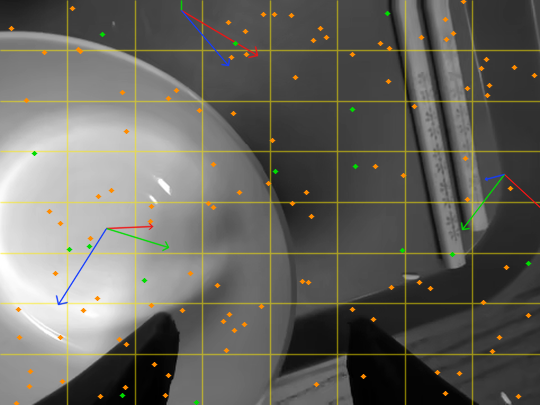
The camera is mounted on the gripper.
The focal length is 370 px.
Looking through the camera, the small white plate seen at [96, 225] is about 12.9 centimetres away.
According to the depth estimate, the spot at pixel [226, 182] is 12.2 centimetres from the camera.
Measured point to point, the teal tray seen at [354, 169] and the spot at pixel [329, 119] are 2.0 centimetres apart.
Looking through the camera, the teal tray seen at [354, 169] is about 13.5 centimetres away.
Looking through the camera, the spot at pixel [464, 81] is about 13.2 centimetres away.
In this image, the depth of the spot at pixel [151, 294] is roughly 13.3 centimetres.
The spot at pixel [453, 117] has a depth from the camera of 13.0 centimetres.
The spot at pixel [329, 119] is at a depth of 13.2 centimetres.
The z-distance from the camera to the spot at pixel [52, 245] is 12.8 centimetres.
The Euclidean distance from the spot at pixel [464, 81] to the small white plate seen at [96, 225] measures 14.1 centimetres.
